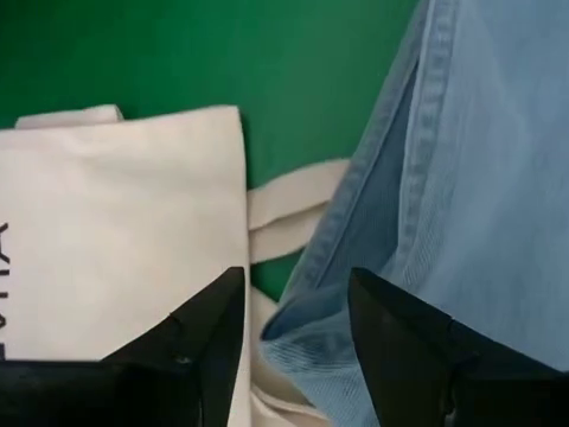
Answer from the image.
Question: What's the distance between the spot at pixel 65,275 and the spot at pixel 524,125? [centimeters] No need to be exact.
Answer: 26 centimetres

Question: How far does the spot at pixel 171,266 lie from the point of view of this shot? [centimeters] No need to be exact.
Answer: 21 centimetres

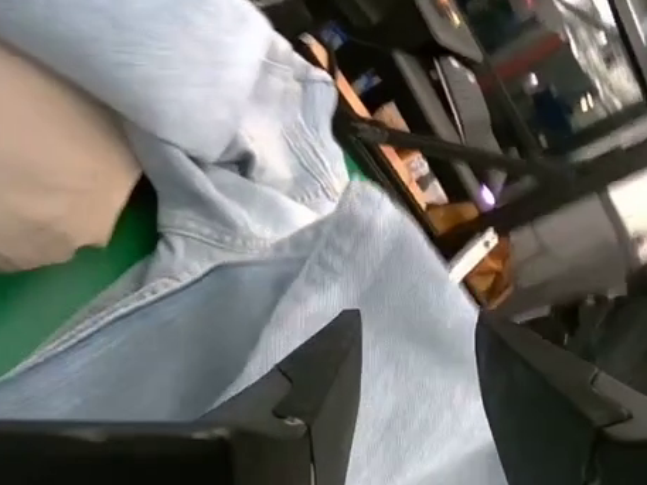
Question: What's the distance between the spot at pixel 94,296 and the spot at pixel 23,259? [centimeters] No need to be exact.
Answer: 7 centimetres

Question: How far does the spot at pixel 518,205 lie from the point of view of this shot? [centimeters] No need to be exact.
Answer: 59 centimetres

